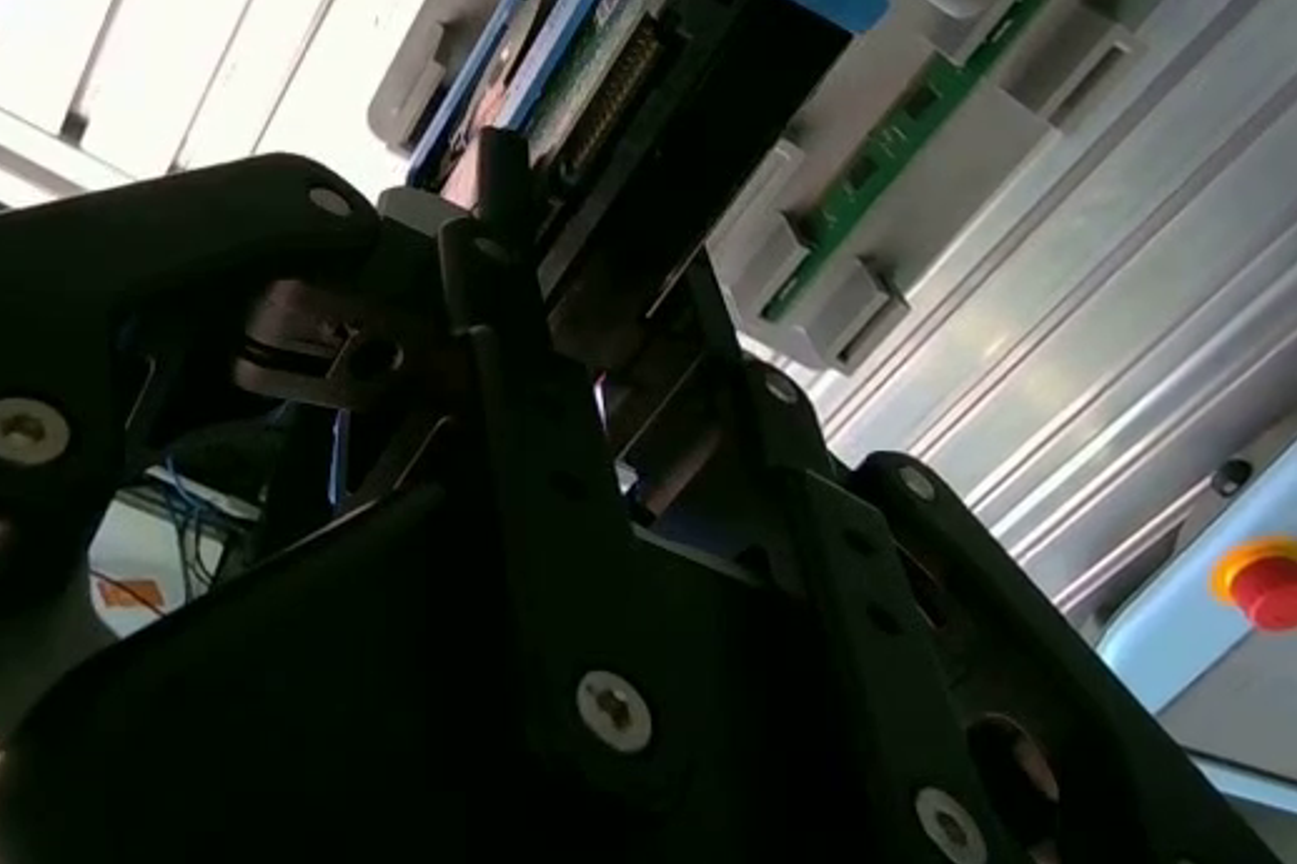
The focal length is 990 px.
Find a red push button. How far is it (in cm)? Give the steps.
Location: (1270, 587)
Edges: (1268, 557), (1268, 629)
Apparent span = 629 - 557 = 72 px
Actual span ≈ 2.8 cm
Distance = focal length * actual span / apparent span = 990 * 2.8 / 72 = 38.5 cm
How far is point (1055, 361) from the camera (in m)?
0.394
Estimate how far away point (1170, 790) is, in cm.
8.7
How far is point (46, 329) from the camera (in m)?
0.078
